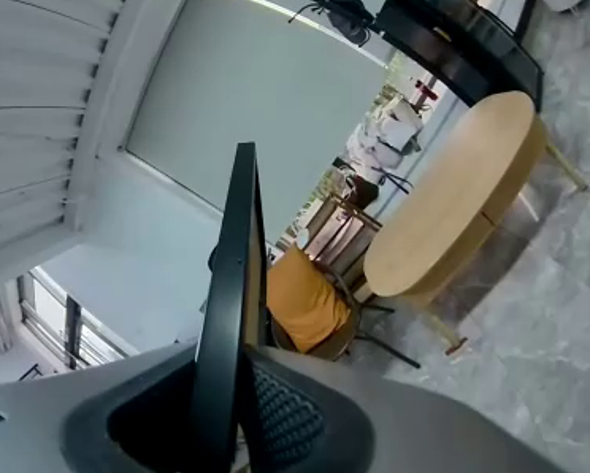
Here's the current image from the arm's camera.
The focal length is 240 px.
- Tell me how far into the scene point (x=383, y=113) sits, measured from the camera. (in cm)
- About 171.2 cm.
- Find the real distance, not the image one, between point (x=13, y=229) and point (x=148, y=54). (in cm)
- Around 208.3 cm, point to point.
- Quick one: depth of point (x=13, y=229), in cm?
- I'd estimate 124.4 cm.
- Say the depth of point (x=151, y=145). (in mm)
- Estimated at 1891 mm.
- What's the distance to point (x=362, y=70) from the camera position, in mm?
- I'd estimate 1648 mm.
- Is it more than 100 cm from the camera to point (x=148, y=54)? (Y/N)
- Y
